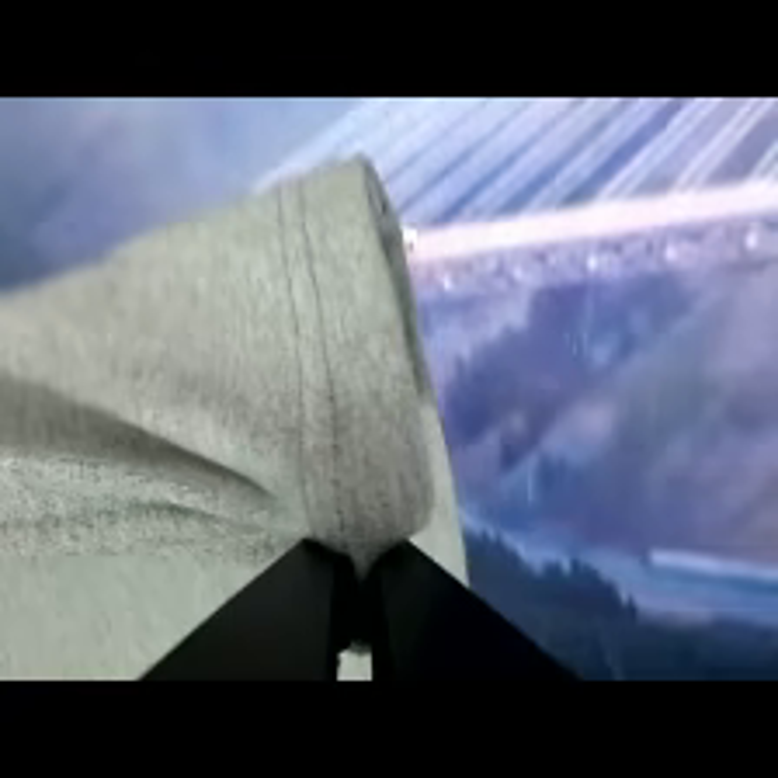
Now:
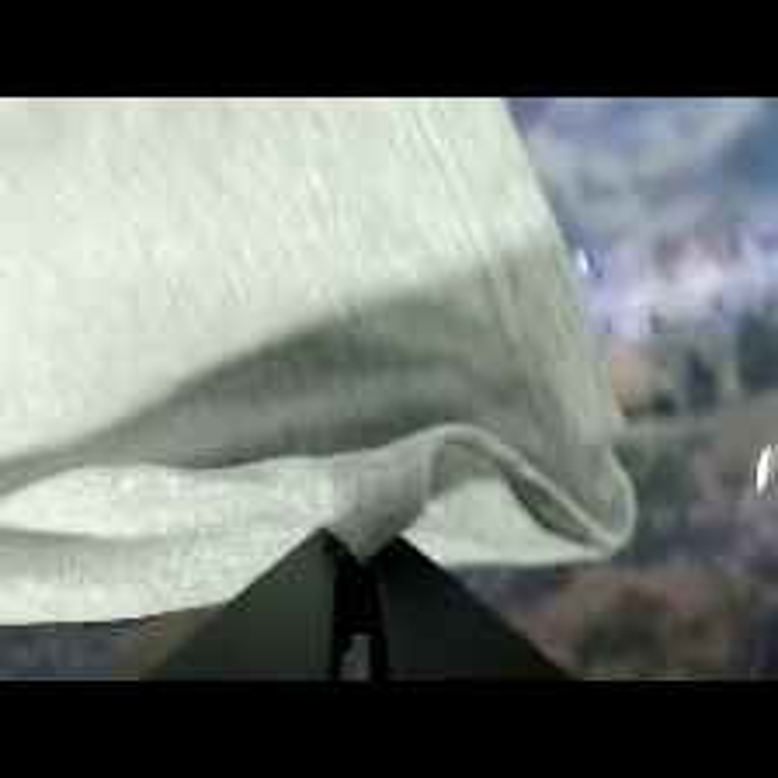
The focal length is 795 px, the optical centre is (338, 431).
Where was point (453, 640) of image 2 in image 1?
on the gripper
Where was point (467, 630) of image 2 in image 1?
on the gripper
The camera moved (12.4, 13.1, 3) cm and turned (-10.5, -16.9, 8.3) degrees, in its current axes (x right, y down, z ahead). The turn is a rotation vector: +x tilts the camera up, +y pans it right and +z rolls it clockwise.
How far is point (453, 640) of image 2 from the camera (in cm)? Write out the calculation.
Match in image 1: it moves with the camera, so can't triangulate
Depth ≈ 13.5 cm
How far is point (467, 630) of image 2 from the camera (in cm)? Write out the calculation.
Match in image 1: it moves with the camera, so can't triangulate
Depth ≈ 13.9 cm
